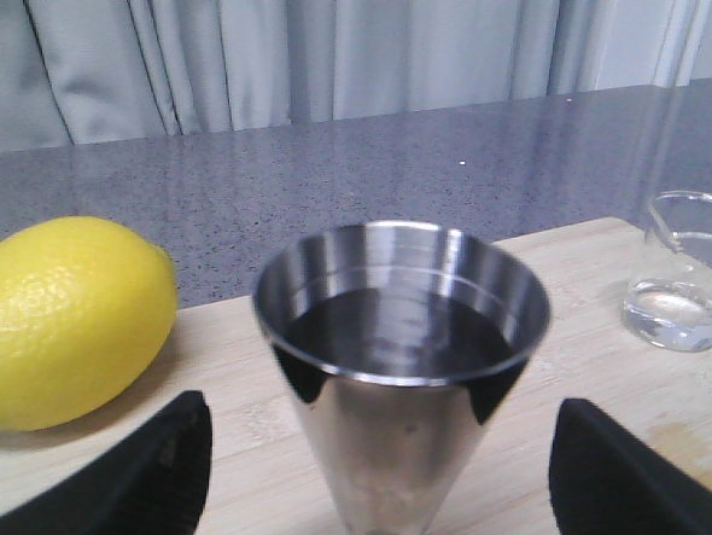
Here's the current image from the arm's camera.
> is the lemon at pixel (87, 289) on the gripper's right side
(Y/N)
N
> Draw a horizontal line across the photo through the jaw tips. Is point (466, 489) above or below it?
Point (466, 489) appears below the jaw tips in the photo.
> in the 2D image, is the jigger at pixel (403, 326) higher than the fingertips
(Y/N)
Y.
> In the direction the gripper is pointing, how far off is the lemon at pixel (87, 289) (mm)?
The lemon at pixel (87, 289) is 88 mm ahead.
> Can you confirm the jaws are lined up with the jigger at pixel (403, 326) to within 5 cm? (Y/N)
Y
